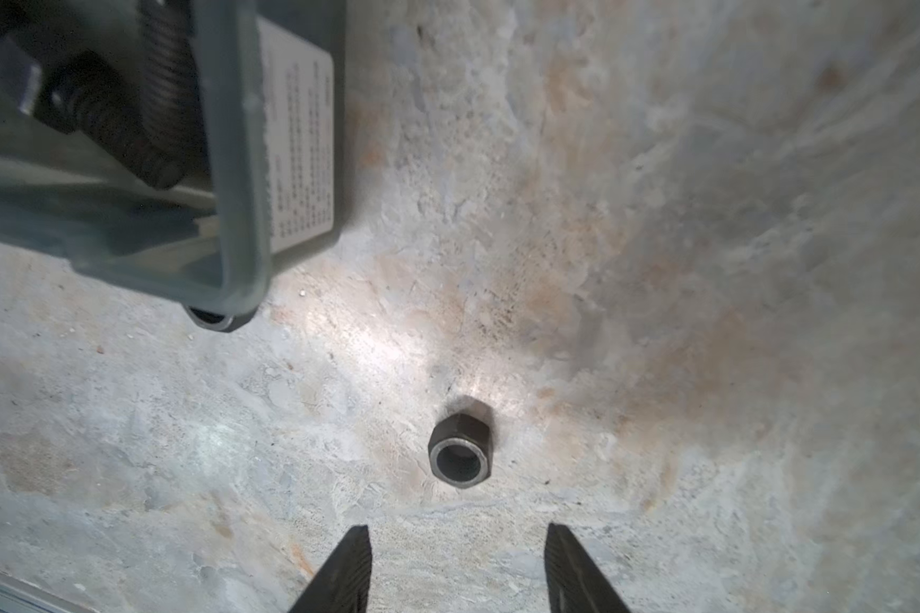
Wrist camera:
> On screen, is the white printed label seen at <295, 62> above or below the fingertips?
above
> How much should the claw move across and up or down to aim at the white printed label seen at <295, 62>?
3.1 cm to the left and 10.2 cm up
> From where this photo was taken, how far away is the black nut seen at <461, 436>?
~11.5 cm
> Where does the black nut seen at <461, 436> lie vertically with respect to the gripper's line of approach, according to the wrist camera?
1.0 cm up
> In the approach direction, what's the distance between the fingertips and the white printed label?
~2.6 cm
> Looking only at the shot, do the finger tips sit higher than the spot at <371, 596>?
yes
